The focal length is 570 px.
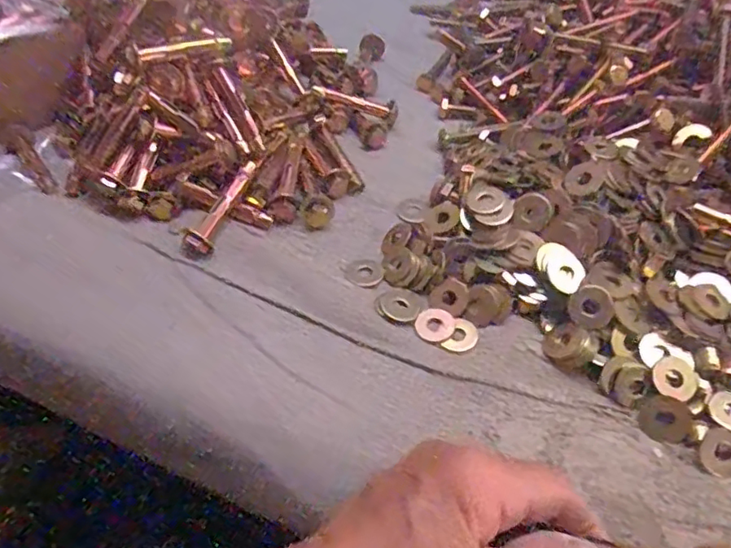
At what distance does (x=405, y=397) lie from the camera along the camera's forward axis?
27.8 centimetres

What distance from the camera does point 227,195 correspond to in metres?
0.335

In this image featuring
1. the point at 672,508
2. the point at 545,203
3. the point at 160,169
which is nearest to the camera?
the point at 672,508

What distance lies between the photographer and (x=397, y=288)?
317mm

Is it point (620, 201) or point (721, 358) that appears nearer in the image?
point (721, 358)

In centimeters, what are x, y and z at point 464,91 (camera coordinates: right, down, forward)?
(7.3, -13.5, 42.3)

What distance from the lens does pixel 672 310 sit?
28.2cm

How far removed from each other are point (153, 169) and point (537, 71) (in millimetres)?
256

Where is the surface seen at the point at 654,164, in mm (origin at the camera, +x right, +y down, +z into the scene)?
(163, -62, 325)

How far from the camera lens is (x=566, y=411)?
273mm

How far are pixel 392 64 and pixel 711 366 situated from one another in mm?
315

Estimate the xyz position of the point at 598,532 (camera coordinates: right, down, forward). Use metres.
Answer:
(0.086, 0.095, 0.211)

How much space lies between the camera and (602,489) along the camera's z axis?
0.251 metres

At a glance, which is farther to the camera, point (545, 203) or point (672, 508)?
point (545, 203)

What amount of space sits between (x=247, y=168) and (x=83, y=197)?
0.105 meters

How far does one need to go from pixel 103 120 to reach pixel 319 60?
163 millimetres

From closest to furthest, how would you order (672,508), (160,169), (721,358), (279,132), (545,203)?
(672,508), (721,358), (545,203), (160,169), (279,132)

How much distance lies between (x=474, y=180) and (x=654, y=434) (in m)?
0.162

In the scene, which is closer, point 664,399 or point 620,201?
point 664,399

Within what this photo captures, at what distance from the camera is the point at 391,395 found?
27.8 cm

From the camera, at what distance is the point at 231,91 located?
0.361 meters

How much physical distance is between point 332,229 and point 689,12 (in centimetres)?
27.4

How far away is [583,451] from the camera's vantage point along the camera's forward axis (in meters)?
0.262
